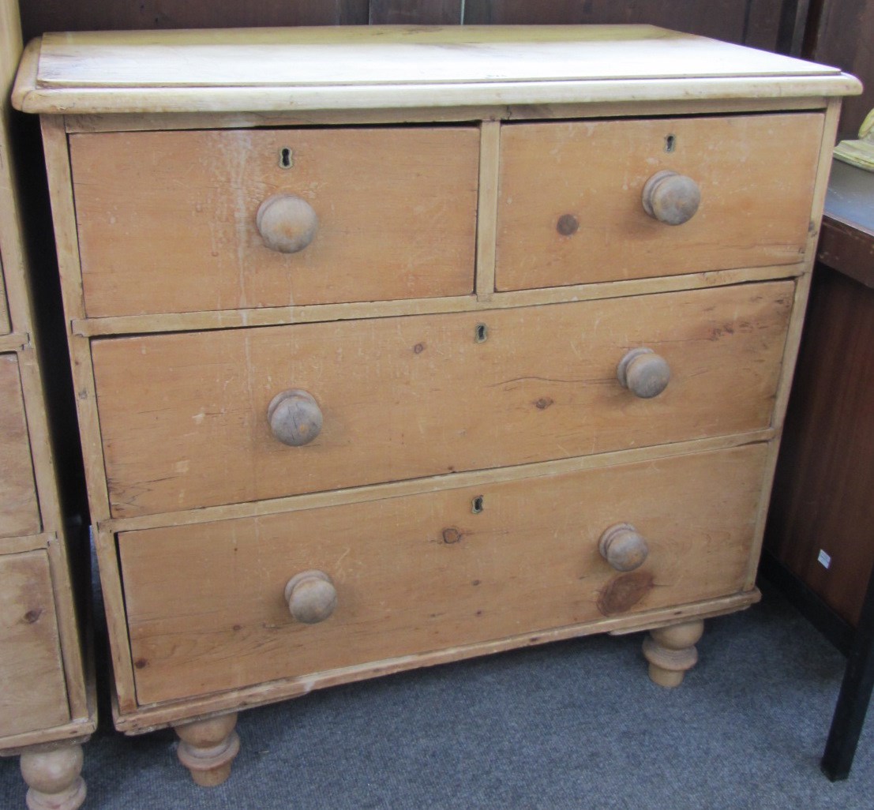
### How far off is the turned bun foot near (209, 749) from whoever took this picture (metres)? Just the number.
2.0

### how far apart the pine chest of drawers near (418, 344) and the spot at pixel (191, 393)
Report lengths in metres. Just the number.
0.3

### From this vantage point, how far off is the pine chest of drawers near (418, 344) (metres)? Just the number.
1.8

